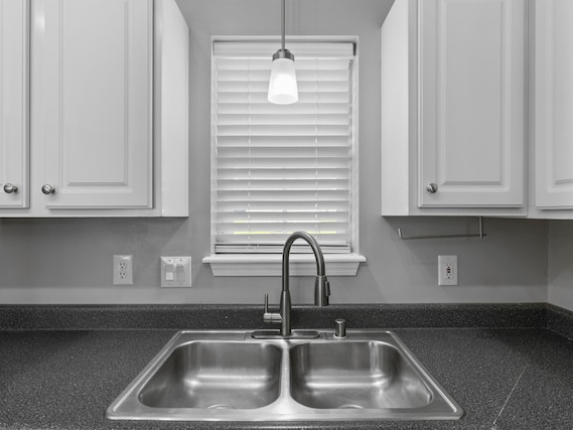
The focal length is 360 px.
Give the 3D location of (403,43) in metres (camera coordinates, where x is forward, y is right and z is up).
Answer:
(1.19, 0.39, 0.57)

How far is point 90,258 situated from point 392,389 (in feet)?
4.07

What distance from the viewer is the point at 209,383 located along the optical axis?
125cm

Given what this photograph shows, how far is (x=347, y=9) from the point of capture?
1.46 m

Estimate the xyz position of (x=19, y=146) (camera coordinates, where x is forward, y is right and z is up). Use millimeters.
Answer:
(1133, -845, 217)

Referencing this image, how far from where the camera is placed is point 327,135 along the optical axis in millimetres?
1530

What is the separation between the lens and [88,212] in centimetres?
116

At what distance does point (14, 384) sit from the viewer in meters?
0.94

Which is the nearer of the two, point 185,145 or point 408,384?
point 408,384

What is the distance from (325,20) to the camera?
4.81 feet

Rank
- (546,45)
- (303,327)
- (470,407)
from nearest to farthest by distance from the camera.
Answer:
(470,407), (546,45), (303,327)

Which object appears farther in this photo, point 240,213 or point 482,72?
point 240,213

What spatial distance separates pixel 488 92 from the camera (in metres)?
1.14

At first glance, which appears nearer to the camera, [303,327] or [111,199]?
[111,199]

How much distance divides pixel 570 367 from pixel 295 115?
1.29m

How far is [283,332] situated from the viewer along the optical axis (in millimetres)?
1286

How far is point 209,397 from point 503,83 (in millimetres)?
1411

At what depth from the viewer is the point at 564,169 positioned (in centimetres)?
102

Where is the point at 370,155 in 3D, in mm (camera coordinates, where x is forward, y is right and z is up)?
(1470, 344, 245)

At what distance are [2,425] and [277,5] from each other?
1.58 m

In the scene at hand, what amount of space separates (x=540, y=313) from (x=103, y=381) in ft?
5.16

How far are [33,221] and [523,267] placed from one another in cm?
199

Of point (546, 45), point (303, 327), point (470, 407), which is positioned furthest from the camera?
point (303, 327)
